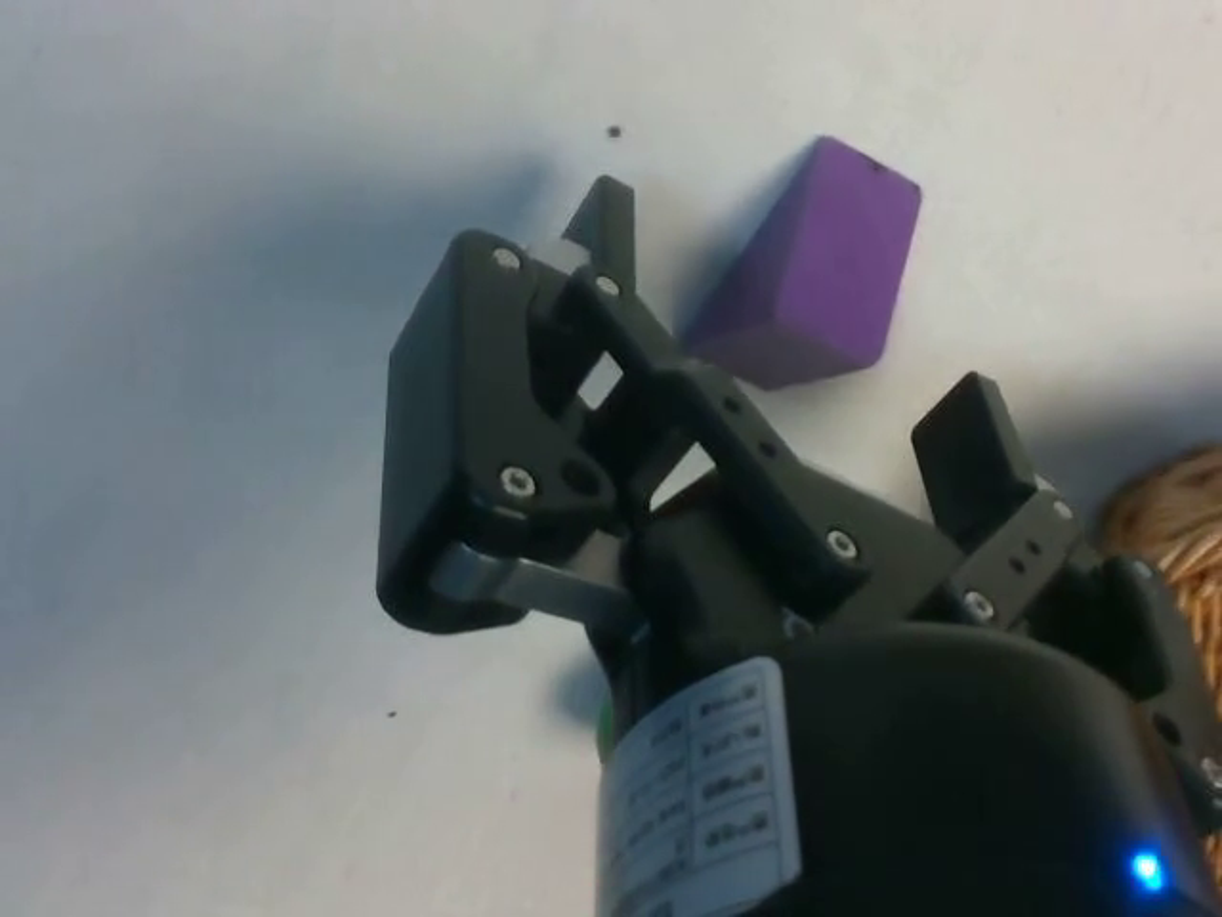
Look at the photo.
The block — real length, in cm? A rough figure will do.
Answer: 5 cm.
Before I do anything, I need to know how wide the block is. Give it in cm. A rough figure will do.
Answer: Something like 3 cm.
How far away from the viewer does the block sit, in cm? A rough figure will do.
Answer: It's about 23 cm away.
